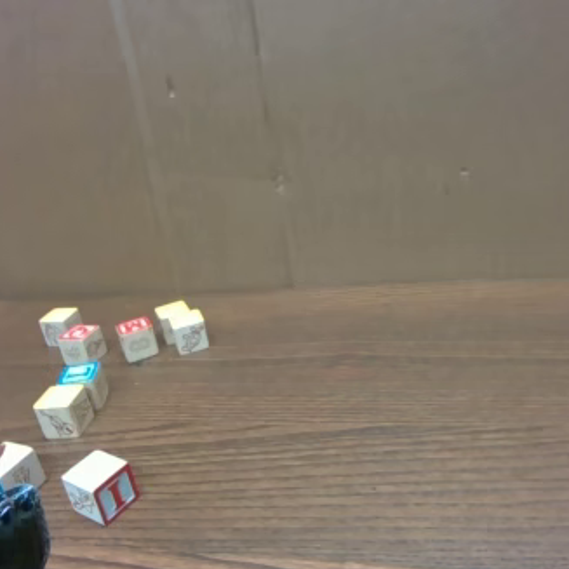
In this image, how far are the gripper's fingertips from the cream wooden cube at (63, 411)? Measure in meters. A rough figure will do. Something like 0.39 m.
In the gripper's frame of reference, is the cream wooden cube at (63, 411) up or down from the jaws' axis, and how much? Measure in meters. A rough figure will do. Move 0.18 m down.
